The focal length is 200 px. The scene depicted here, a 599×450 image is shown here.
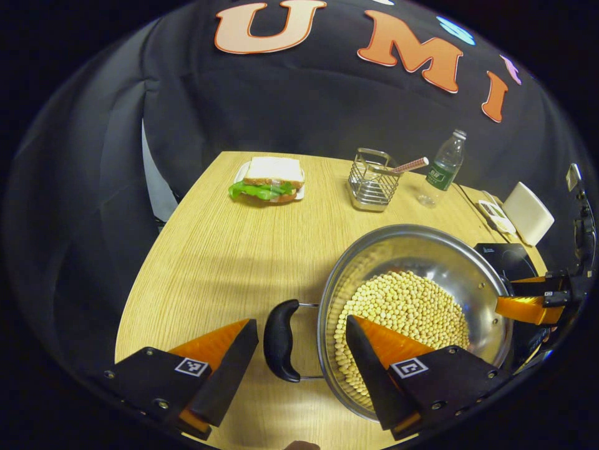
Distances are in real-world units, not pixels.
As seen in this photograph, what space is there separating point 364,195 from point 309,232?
140 mm

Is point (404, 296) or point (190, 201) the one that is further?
point (190, 201)

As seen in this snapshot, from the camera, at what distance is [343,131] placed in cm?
48.4

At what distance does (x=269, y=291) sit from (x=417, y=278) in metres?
0.206

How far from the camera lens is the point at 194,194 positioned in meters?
0.339

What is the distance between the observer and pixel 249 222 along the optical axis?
30.1 cm

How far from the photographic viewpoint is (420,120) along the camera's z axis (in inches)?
16.73

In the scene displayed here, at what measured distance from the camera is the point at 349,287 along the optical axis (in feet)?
0.672

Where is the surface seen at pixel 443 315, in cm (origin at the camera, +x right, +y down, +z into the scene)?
(19.9, 14.1, 19.0)

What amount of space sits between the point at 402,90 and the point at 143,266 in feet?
2.341

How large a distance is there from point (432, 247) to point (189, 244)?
1.122ft

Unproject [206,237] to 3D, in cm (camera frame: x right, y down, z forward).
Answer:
(-13.6, 2.0, 26.7)

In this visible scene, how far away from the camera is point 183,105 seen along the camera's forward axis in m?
0.379

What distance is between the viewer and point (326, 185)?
41.5 centimetres

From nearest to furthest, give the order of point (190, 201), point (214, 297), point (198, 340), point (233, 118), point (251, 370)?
1. point (198, 340)
2. point (251, 370)
3. point (214, 297)
4. point (190, 201)
5. point (233, 118)

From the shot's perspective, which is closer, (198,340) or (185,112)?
(198,340)

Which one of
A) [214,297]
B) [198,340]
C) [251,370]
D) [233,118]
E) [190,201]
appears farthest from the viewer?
[233,118]

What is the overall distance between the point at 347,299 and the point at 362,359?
11.4 centimetres

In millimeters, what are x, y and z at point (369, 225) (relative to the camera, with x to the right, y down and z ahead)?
(123, 2, 330)

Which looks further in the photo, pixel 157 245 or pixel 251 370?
pixel 157 245

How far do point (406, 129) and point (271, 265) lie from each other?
0.559 meters

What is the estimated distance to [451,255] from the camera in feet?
0.723

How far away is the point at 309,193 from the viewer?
1.255ft
